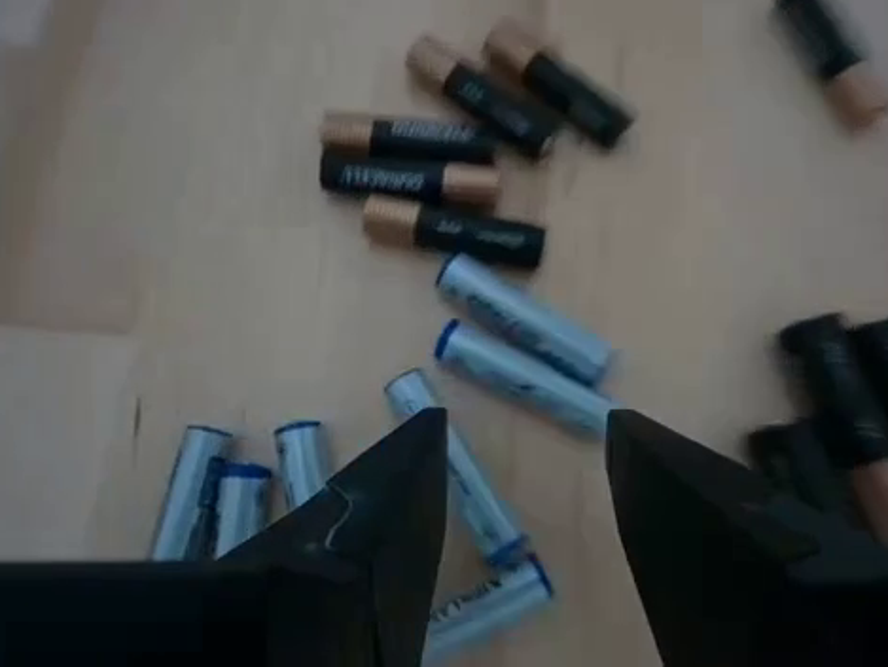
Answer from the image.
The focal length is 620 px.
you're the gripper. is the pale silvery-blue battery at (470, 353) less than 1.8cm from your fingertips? No.
